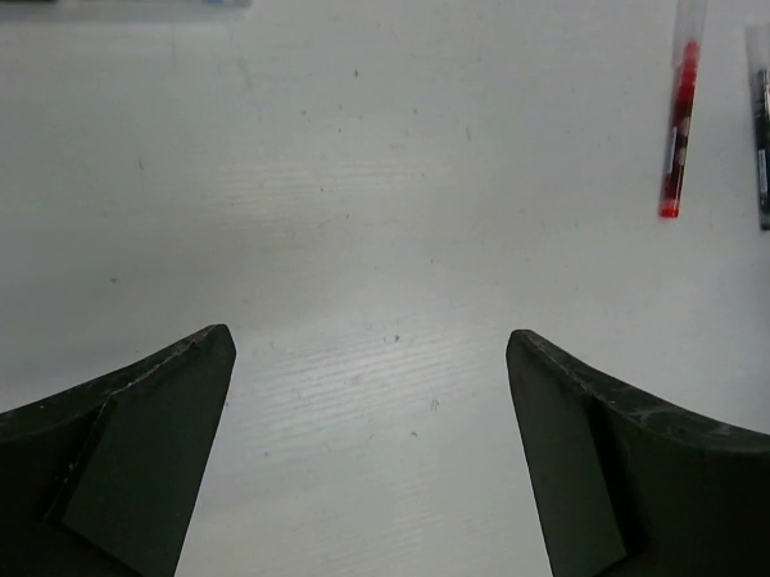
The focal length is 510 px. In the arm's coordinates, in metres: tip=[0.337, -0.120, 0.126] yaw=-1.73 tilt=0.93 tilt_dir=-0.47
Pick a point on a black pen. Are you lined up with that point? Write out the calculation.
Black pen: at (759, 35)
Spot straight below the gripper: (293, 313)
Gap right in the picture ≈ 0.322 m
Gap up in the picture ≈ 0.185 m
Picture right, in the arm's axes = (cos(yaw), sin(yaw)) = (cos(-1.73), sin(-1.73)) = (-0.159, -0.987)
Picture up, in the arm's axes = (-sin(yaw), cos(yaw)) = (0.987, -0.159)
Move = gap right × picture right + gap up × picture up = 0.322 × (-0.159, -0.987) + 0.185 × (0.987, -0.159) = (0.131, -0.347) m
New position = tip + move = (0.337, -0.120) + (0.131, -0.347) = (0.468, -0.467) m
Length of the move = √(0.131² + (-0.347)²) = 0.371 m
Lined up (within 0.02 m)? 0.371 ≥ 0.02, so no
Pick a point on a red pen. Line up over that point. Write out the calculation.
Red pen: at (691, 5)
Spot straight below the gripper: (293, 313)
Gap right in the picture ≈ 0.256 m
Gap up in the picture ≈ 0.194 m
Picture right, in the arm's axes = (cos(yaw), sin(yaw)) = (cos(-1.73), sin(-1.73)) = (-0.159, -0.987)
Picture up, in the arm's axes = (-sin(yaw), cos(yaw)) = (0.987, -0.159)
Move = gap right × picture right + gap up × picture up = 0.256 × (-0.159, -0.987) + 0.194 × (0.987, -0.159) = (0.151, -0.284) m
New position = tip + move = (0.337, -0.120) + (0.151, -0.284) = (0.488, -0.404) m
Length of the move = √(0.151² + (-0.284)²) = 0.322 m
Lined up before the move (within 0.02 m)? 0.322 ≥ 0.02, so no
